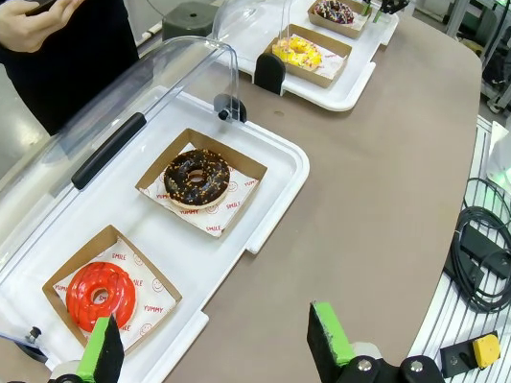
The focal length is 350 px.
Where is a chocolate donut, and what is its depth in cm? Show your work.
Pixel: (197, 178)
Endpoints: (164, 179), (229, 179)
Span in the image = 229 − 164 = 65 px
Real span ≈ 9.1 cm
Distance = focal length × real span / span in the image = 350 × 9.1 / 65 = 49.0 cm
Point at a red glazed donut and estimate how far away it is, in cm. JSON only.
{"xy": [96, 277], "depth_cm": 42.0}
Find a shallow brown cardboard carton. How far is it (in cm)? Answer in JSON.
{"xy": [106, 237], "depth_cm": 45.5}
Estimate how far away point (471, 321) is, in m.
0.519
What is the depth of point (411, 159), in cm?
51.7
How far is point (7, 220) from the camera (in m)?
0.308
